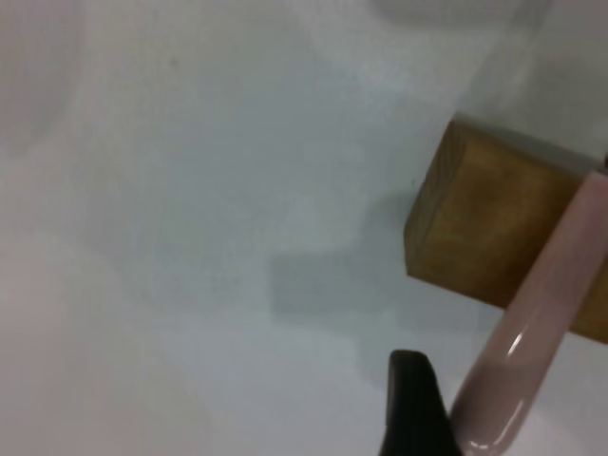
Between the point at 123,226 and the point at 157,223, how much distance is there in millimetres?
11

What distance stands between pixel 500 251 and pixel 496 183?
16 mm

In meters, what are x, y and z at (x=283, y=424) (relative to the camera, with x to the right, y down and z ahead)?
(-0.005, 0.064, 0.193)

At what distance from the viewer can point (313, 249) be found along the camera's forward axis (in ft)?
0.562

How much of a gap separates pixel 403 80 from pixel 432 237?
0.148 feet

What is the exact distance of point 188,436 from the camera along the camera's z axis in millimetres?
200

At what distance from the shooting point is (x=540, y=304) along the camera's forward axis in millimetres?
119

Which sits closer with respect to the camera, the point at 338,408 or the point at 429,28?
the point at 429,28

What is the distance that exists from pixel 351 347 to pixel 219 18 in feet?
0.338

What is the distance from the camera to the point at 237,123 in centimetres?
16.1

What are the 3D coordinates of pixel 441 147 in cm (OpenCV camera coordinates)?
(3.7, -2.2, 15.1)

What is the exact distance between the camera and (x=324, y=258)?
17.2 centimetres

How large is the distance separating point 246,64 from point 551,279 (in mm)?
93

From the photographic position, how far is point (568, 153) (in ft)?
0.500

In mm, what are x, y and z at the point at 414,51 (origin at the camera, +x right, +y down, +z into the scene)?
(30, -47, 150)

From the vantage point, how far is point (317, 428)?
0.631ft

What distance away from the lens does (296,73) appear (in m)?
0.155

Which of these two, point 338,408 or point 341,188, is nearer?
point 341,188

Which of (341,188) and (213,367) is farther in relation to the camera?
(213,367)

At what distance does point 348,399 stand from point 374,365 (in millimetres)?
15

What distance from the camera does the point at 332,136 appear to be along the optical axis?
0.159m
